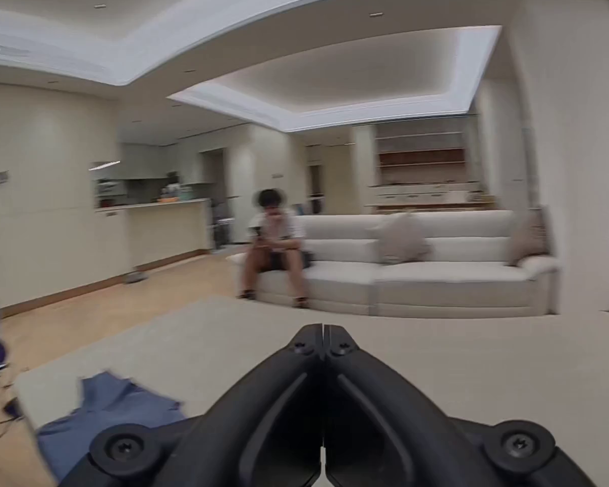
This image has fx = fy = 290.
Q: What is the distance between the camera and the point at <434, 278>?
A: The distance from the camera to the point at <434, 278> is 6.1 ft.
Q: What's the depth of the point at <80, 191> in this frame?
A: In camera coordinates, the point at <80, 191> has a depth of 8.7 ft.
Q: How far is the point at <80, 191> from the point at <167, 226>?
A: As the crow flies, the point at <80, 191> to the point at <167, 226> is 5.2 ft.
